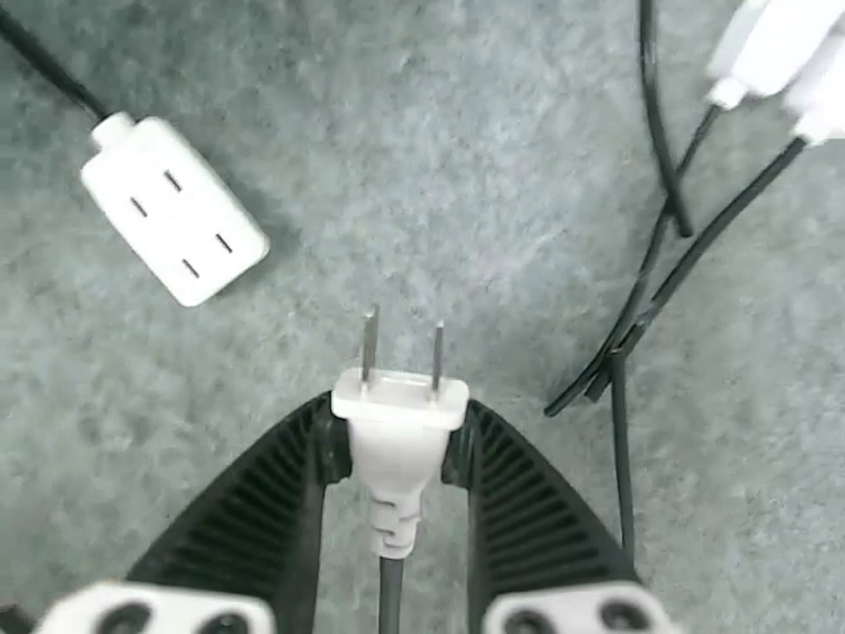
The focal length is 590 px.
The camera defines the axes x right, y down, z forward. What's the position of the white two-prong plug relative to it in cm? (-0.7, 1.6, 12.0)
